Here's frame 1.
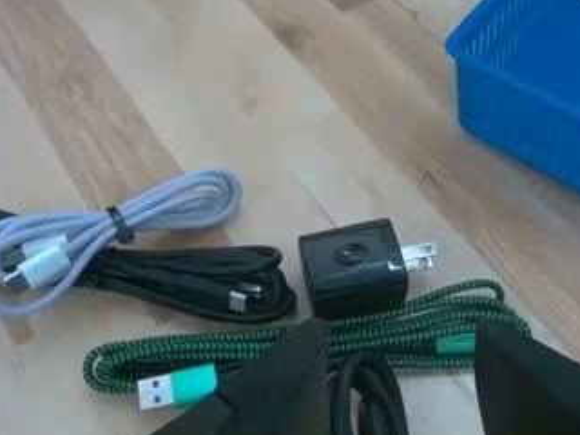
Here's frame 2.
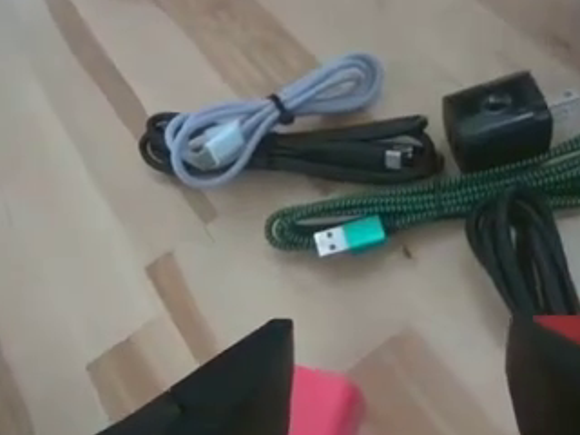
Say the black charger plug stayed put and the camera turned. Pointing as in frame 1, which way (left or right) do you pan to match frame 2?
Left.
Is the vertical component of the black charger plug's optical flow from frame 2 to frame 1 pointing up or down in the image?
Down.
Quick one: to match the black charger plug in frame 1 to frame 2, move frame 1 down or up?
Up.
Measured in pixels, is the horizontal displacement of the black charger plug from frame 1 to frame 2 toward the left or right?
Right.
